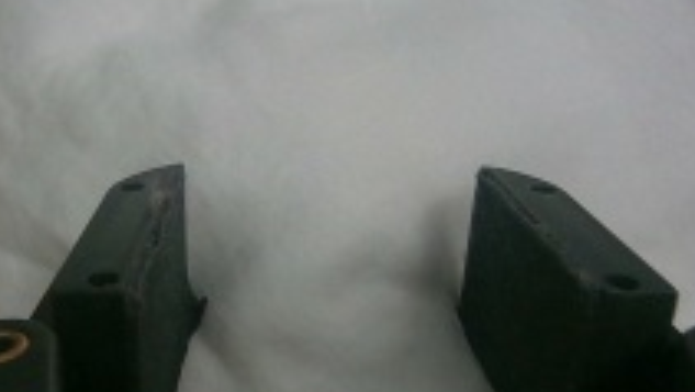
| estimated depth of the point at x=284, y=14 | 145 mm. |
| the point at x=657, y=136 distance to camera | 144 mm. |
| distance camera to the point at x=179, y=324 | 96 mm. |
